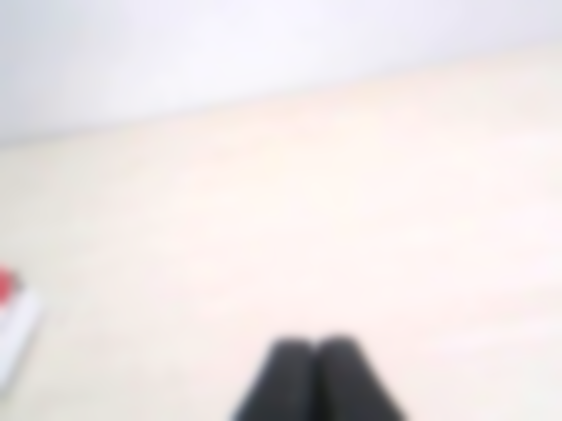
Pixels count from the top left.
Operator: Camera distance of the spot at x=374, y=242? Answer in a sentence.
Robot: The distance between the camera and the spot at x=374, y=242 comes out to 460 millimeters.
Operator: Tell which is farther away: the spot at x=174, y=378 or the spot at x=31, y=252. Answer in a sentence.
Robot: When the spot at x=174, y=378 and the spot at x=31, y=252 are compared by camera distance, the farther is the spot at x=31, y=252.
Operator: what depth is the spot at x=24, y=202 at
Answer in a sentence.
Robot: From the viewpoint of this photo, the spot at x=24, y=202 is 599 millimeters away.
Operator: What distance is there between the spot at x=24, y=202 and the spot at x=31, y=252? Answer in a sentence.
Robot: The segment joining the spot at x=24, y=202 and the spot at x=31, y=252 has a length of 85 millimeters.
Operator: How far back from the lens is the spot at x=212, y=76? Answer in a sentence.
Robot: The spot at x=212, y=76 lies at roughly 679 millimeters from the camera.
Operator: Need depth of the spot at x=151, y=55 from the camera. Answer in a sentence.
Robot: Looking through the camera, the spot at x=151, y=55 is about 667 millimeters away.
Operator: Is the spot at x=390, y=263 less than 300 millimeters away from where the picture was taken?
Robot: no
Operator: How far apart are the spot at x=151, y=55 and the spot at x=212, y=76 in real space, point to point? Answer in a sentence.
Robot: Going straight from the spot at x=151, y=55 to the spot at x=212, y=76 covers 58 millimeters.
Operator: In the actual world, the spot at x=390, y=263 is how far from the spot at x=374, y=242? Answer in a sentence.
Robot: Measured in 3D, the distance from the spot at x=390, y=263 to the spot at x=374, y=242 is 25 millimeters.
